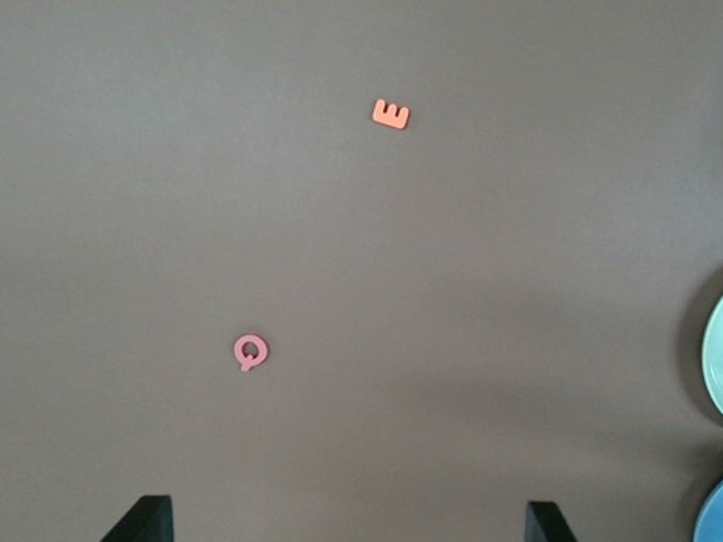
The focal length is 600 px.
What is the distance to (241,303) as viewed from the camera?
1.996 ft

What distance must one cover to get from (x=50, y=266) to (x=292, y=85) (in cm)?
30.2

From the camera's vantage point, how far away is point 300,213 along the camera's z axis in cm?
59.6

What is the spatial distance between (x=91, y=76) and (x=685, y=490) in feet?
2.409

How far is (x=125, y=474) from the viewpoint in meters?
0.634

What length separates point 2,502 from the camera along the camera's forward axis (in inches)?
25.29

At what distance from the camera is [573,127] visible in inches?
22.65

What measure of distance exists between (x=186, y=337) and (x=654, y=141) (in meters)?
0.503

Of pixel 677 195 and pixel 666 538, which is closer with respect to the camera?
pixel 677 195

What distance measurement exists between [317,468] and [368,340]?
0.149 m

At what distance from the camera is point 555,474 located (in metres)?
0.614

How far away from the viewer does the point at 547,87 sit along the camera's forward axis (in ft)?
1.878

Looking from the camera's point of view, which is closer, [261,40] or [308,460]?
[261,40]

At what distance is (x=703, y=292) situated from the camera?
58.8 cm

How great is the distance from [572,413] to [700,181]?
0.264 m

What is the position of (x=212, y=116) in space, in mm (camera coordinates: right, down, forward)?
(-142, -148, 589)

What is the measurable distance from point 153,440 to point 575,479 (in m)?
0.447

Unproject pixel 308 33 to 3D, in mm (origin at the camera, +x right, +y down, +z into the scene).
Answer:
(-49, -223, 576)

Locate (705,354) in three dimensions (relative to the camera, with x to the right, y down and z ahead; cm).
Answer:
(34.0, 8.2, 57.1)

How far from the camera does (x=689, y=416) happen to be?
1.974 feet

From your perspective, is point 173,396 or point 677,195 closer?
point 677,195
